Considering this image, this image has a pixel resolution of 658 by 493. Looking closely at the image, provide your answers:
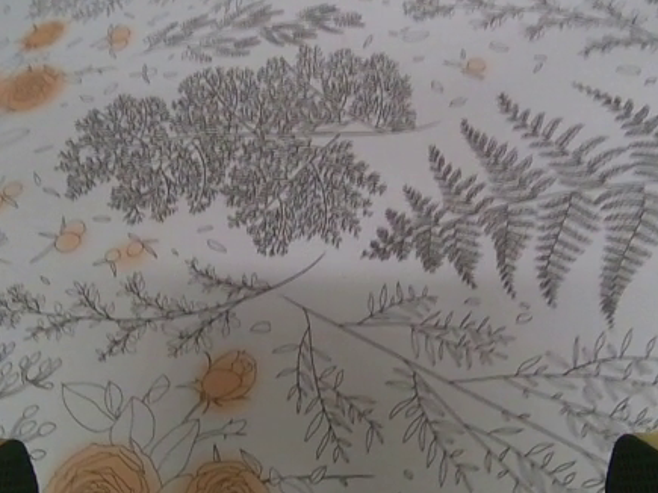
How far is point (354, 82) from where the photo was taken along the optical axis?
0.256m

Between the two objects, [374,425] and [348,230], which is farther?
[348,230]

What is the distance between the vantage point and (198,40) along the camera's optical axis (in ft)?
0.935

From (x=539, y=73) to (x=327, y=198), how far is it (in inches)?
4.05

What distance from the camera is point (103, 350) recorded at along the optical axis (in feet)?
0.684

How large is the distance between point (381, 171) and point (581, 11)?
11.8cm

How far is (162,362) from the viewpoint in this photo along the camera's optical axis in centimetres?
20.3

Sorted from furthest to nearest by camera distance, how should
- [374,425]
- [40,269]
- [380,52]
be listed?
[380,52] > [40,269] > [374,425]

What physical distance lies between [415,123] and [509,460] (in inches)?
5.20

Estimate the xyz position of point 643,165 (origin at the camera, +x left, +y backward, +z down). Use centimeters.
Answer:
(-11.3, -21.5, -2.9)

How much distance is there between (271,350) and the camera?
0.655 feet

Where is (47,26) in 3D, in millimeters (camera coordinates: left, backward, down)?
(151, -309, -118)

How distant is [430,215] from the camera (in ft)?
0.712

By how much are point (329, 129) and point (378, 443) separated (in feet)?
0.418

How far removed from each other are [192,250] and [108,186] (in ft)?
0.178

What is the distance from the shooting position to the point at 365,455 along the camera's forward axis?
0.178 m

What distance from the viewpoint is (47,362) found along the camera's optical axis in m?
0.209

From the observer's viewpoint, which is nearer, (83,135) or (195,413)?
(195,413)

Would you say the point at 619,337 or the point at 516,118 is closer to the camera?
the point at 619,337

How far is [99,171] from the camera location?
9.90 inches

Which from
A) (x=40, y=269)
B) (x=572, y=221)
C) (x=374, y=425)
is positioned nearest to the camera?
(x=374, y=425)

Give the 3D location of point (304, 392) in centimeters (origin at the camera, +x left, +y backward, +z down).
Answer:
(0.8, -19.1, 4.7)

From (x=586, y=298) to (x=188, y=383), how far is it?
0.441 feet
